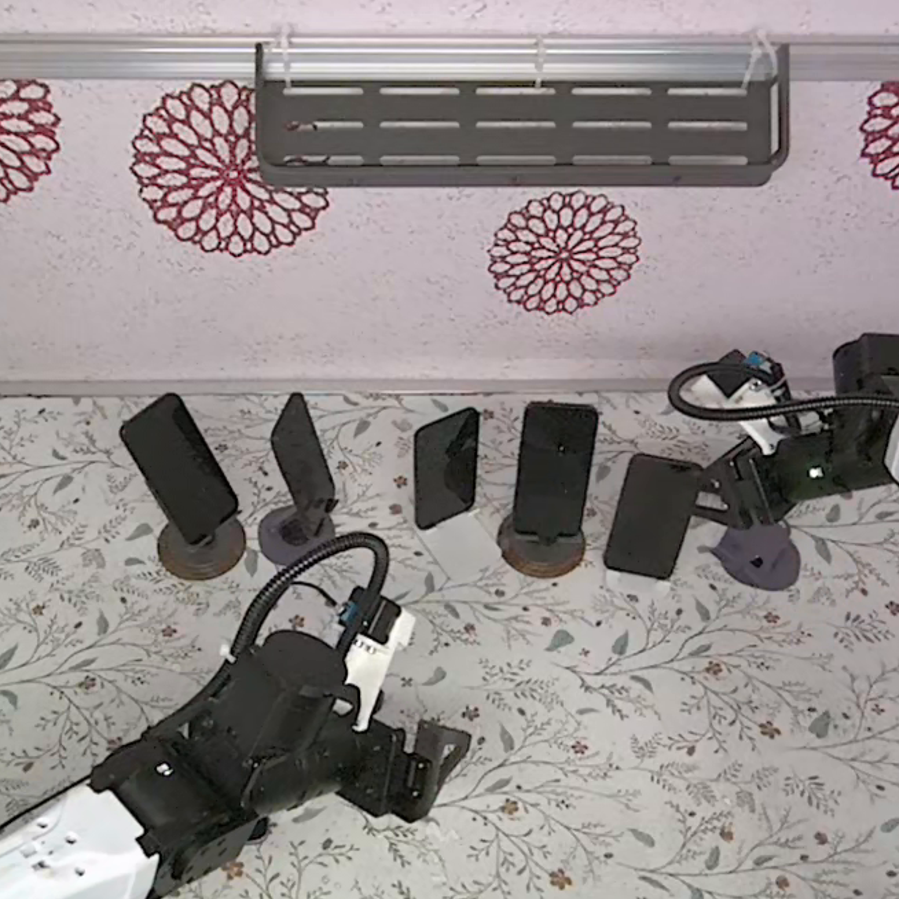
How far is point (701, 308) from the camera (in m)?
1.21
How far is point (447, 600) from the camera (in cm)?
105.3
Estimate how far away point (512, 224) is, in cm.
112.2
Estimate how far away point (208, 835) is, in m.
0.59
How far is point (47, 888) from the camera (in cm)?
51.2
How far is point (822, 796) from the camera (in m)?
0.92
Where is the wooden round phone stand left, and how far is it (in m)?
(187, 560), 1.062 m
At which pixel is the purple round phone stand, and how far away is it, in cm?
(283, 532), 108.9 cm
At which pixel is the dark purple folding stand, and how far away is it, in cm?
(767, 558), 103.1 cm
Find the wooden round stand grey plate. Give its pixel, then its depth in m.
(540, 557), 1.081 m
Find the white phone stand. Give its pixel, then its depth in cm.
(466, 553), 108.5 cm
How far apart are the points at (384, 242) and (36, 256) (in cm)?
38.5
